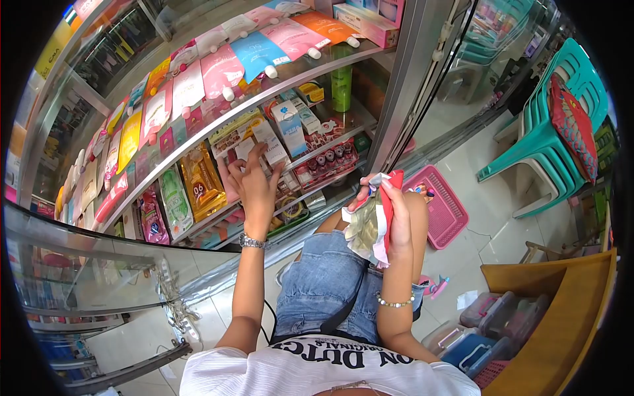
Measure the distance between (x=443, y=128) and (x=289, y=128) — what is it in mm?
824

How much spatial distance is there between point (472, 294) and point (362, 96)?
0.952 meters

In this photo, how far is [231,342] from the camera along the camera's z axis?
0.232 m

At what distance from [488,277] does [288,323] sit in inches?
35.72

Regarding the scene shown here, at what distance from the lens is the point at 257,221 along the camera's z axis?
331 millimetres

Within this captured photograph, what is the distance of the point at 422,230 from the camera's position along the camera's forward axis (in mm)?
357

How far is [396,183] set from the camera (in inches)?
10.21

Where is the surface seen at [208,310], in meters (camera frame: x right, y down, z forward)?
(-0.521, 0.530, 0.778)

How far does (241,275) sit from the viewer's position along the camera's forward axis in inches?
13.20

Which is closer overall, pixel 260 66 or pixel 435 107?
pixel 260 66

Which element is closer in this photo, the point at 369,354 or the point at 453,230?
the point at 369,354

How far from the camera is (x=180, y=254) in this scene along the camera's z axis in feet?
2.726

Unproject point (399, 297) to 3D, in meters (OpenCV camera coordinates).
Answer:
(0.141, 0.164, 0.297)

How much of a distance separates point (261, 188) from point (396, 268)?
25.2 centimetres

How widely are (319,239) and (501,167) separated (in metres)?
0.821

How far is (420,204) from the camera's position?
0.362m

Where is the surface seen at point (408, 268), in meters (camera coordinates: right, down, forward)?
(0.146, 0.106, 0.286)

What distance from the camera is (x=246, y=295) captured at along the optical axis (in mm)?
329

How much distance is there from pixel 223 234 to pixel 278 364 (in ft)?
1.572

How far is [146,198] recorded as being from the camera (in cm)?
39.1

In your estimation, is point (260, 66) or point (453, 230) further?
point (453, 230)
